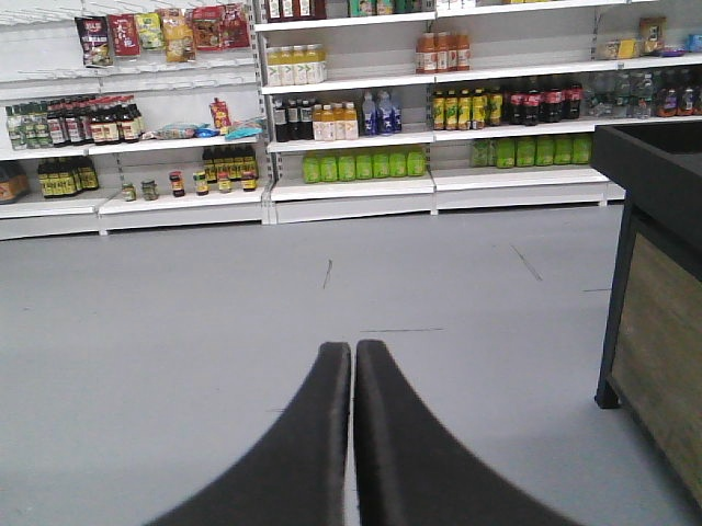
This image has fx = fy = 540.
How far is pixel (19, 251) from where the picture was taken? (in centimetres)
279.8 centimetres
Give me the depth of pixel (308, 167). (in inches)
120.5 inches
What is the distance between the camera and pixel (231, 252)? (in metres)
2.660 metres
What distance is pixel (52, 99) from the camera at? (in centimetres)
313.3 centimetres
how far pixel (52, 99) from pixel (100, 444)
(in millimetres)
2378 millimetres
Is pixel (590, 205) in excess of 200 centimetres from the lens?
Yes
